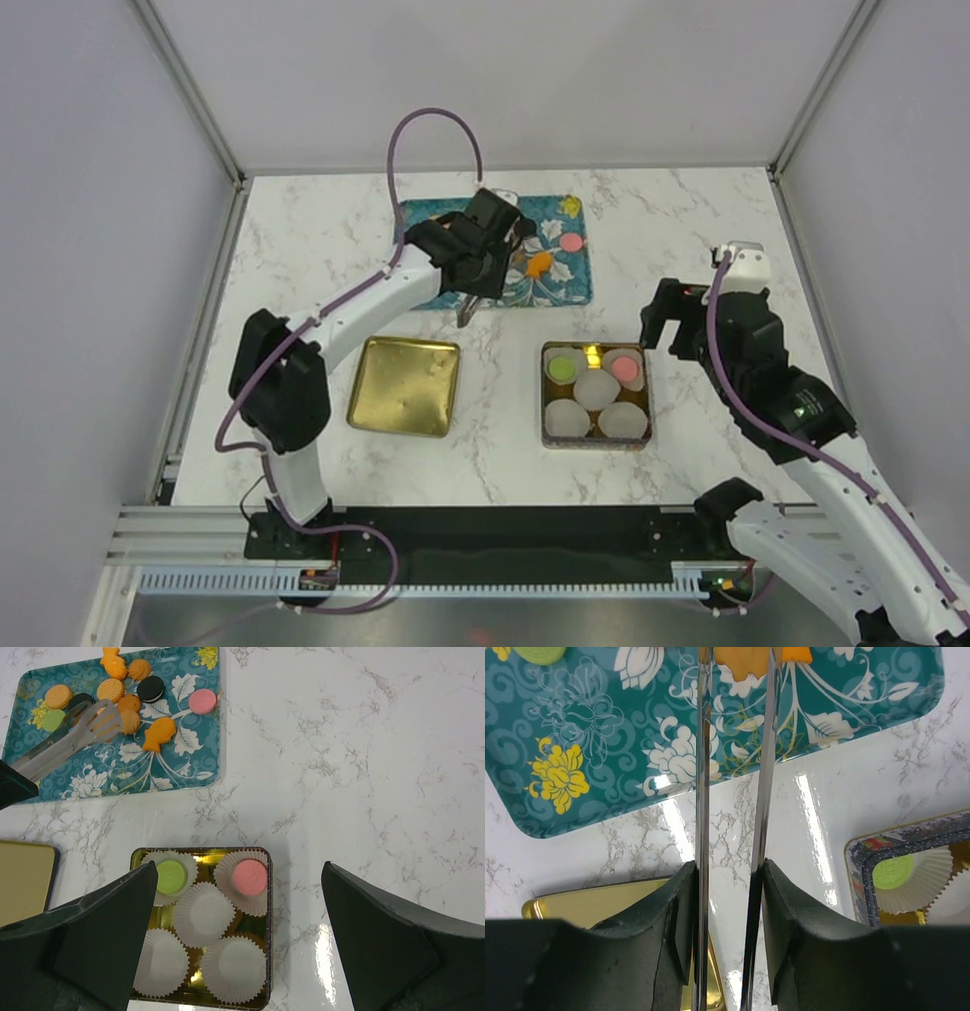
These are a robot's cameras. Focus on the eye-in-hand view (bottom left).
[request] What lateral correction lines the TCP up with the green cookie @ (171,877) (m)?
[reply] left: 0.09 m
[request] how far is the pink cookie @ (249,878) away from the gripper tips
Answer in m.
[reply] approximately 0.22 m
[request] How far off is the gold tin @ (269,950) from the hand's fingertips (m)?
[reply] approximately 0.20 m
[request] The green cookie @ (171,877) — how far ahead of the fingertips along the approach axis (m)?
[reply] approximately 0.12 m
